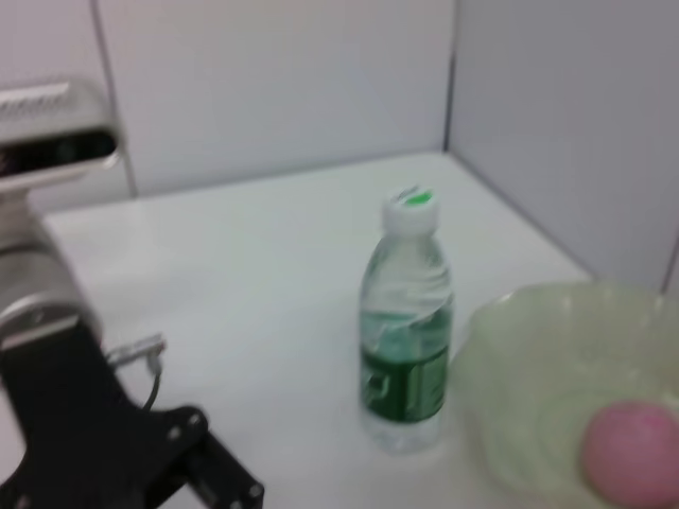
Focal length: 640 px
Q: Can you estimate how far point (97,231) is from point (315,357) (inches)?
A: 12.6 inches
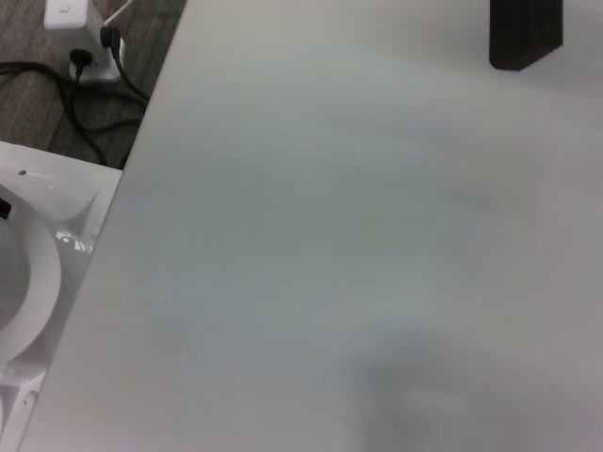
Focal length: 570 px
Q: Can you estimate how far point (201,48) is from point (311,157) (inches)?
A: 2.7 inches
